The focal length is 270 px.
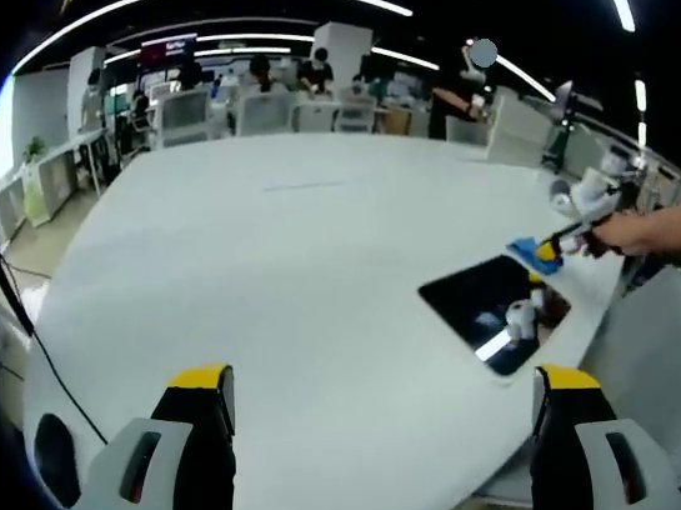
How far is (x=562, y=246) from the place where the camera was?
13.31 inches

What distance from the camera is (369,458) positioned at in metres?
0.165

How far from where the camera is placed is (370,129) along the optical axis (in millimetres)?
3484

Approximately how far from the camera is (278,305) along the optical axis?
0.295m

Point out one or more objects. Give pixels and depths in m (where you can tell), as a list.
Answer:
- mirror [494, 309]
- cloth [535, 253]: 0.403 m

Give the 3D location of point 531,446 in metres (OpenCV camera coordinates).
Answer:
(0.172, 0.186, 0.151)

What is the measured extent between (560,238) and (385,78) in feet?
16.347

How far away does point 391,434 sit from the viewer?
0.597ft

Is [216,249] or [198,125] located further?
[198,125]

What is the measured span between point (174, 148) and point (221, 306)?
0.962 meters

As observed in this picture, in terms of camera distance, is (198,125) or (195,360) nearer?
(195,360)

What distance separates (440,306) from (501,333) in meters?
0.086

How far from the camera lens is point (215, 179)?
0.601 meters

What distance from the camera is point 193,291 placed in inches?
11.71

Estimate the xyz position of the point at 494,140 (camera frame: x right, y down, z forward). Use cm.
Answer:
(73.5, -56.4, 104.8)

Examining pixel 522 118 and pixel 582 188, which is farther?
pixel 522 118

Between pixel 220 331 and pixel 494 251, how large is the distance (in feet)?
1.479

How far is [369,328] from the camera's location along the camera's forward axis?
0.911 feet
